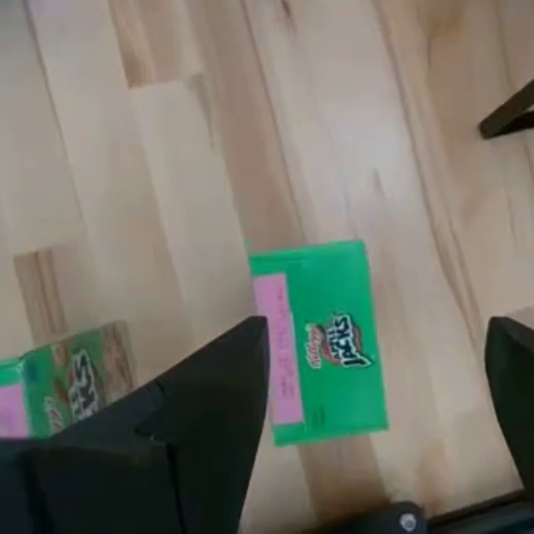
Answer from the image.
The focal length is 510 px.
The distance from the fingertips to the green cereal box @ (13, 398) is 14.5cm.
